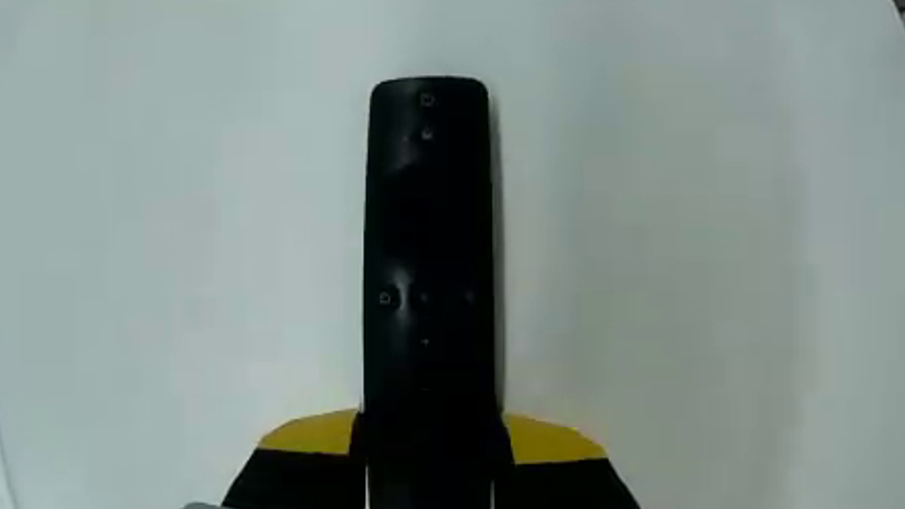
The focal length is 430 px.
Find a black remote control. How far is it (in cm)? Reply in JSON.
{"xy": [427, 238], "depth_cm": 11.5}
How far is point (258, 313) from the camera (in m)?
0.139
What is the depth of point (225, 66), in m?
0.160
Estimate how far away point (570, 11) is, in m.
0.150
